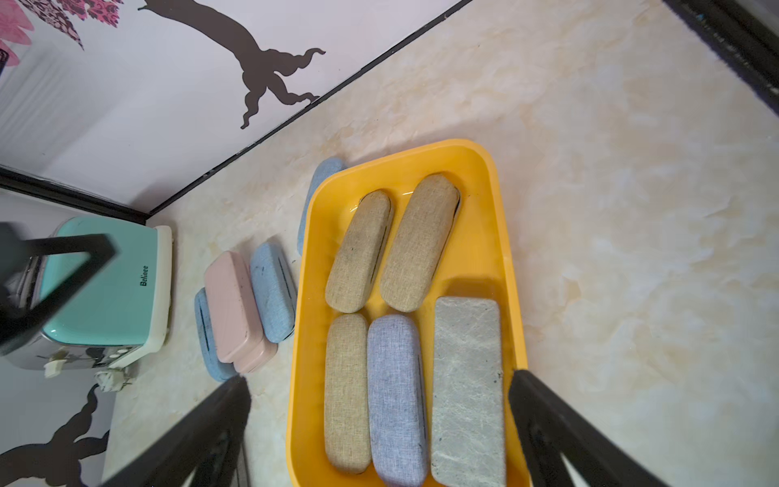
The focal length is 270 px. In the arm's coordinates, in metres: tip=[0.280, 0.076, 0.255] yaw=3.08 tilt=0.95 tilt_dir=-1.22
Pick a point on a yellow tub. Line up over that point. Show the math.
Yellow tub: at (474, 272)
Where the gripper would land: (485, 368)
Offset right in the picture ≈ -0.006 m
Offset up in the picture ≈ 0.097 m
Picture right, in the arm's axes = (cos(yaw), sin(yaw)) = (cos(3.08), sin(3.08)) = (-0.998, 0.062)
Picture up, in the arm's axes = (-sin(yaw), cos(yaw)) = (-0.062, -0.998)
Move = offset right · picture right + offset up · picture up = -0.006 · (-0.998, 0.062) + 0.097 · (-0.062, -0.998) = (0.000, -0.097) m
New position = tip + move = (0.280, 0.076) + (0.000, -0.097) = (0.280, -0.021) m
Length of the move = √(0.000² + (-0.097)²) = 0.097 m
Lined up already (within 0.02 m)? 0.097 ≥ 0.02, so no
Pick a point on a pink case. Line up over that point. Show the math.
Pink case: at (244, 347)
Where the gripper would land: (485, 368)
Offset right in the picture ≈ -0.328 m
Offset up in the picture ≈ 0.016 m
Picture right, in the arm's axes = (cos(yaw), sin(yaw)) = (cos(3.08), sin(3.08)) = (-0.998, 0.062)
Picture up, in the arm's axes = (-sin(yaw), cos(yaw)) = (-0.062, -0.998)
Move = offset right · picture right + offset up · picture up = -0.328 · (-0.998, 0.062) + 0.016 · (-0.062, -0.998) = (0.326, -0.036) m
New position = tip + move = (0.280, 0.076) + (0.326, -0.036) = (0.606, 0.040) m
Length of the move = √(0.326² + (-0.036)²) = 0.328 m
Lined up already (within 0.02 m)? 0.328 ≥ 0.02, so no
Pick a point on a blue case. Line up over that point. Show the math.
Blue case: at (274, 291)
Where the gripper would land: (485, 368)
Offset right in the picture ≈ -0.304 m
Offset up in the picture ≈ 0.093 m
Picture right, in the arm's axes = (cos(yaw), sin(yaw)) = (cos(3.08), sin(3.08)) = (-0.998, 0.062)
Picture up, in the arm's axes = (-sin(yaw), cos(yaw)) = (-0.062, -0.998)
Move = offset right · picture right + offset up · picture up = -0.304 · (-0.998, 0.062) + 0.093 · (-0.062, -0.998) = (0.298, -0.112) m
New position = tip + move = (0.280, 0.076) + (0.298, -0.112) = (0.578, -0.036) m
Length of the move = √(0.298² + (-0.112)²) = 0.318 m
Lined up already (within 0.02 m)? 0.318 ≥ 0.02, so no
